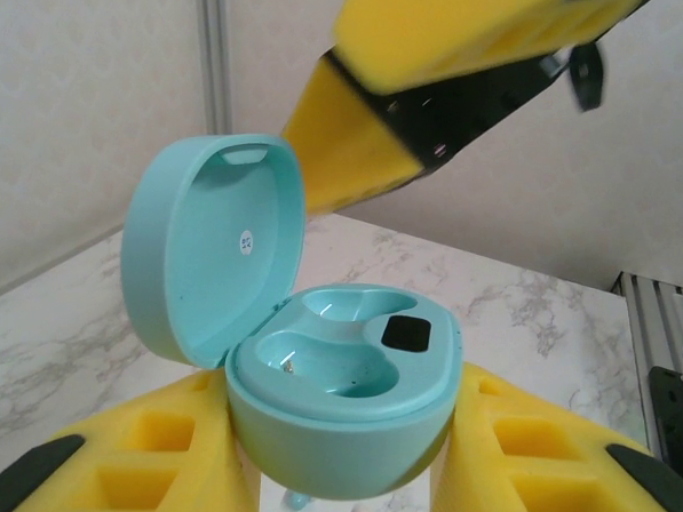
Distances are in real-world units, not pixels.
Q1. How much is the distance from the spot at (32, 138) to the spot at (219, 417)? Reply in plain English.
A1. Around 62.4 cm, point to point.

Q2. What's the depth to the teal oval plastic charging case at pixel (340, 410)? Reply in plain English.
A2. Estimated at 6.1 cm.

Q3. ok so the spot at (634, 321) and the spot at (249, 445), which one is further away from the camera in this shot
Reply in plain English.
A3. The spot at (634, 321) is farther.

